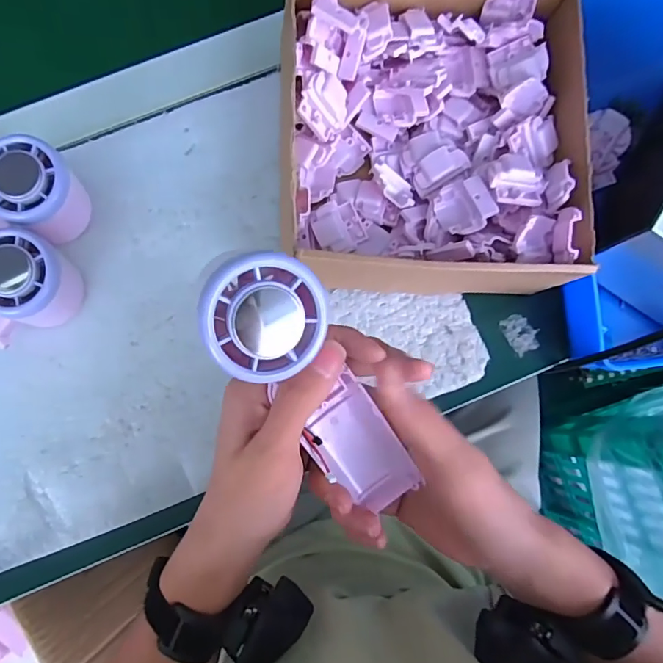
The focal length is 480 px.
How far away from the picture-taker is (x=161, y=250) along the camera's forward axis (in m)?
0.35

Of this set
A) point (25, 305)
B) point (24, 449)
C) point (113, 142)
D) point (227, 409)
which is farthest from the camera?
point (113, 142)

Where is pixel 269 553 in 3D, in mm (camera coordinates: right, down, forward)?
(-59, 210, 433)

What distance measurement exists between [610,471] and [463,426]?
0.501 feet

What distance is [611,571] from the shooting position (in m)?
0.27

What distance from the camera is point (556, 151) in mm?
368

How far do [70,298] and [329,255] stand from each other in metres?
0.19

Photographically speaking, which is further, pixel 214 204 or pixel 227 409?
pixel 214 204

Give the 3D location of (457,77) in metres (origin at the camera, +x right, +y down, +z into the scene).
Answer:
(0.087, -0.181, 0.375)

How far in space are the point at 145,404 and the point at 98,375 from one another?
40mm

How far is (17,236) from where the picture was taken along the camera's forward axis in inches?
11.24

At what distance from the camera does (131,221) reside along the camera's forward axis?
0.35m

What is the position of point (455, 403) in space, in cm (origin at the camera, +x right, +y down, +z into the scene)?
(9.1, 5.5, 36.6)

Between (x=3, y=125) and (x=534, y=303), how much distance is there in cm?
42.7

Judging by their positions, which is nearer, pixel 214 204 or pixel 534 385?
pixel 214 204

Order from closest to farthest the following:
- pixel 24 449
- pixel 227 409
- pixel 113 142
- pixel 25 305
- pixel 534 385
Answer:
pixel 227 409
pixel 25 305
pixel 24 449
pixel 113 142
pixel 534 385

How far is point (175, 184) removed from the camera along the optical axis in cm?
36.0

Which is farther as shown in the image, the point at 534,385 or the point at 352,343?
the point at 534,385

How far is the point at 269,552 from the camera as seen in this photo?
0.43 m

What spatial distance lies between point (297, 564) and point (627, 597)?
0.25 m

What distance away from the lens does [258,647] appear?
269 mm

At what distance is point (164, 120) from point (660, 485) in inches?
21.39

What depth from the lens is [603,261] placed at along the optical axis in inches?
14.61
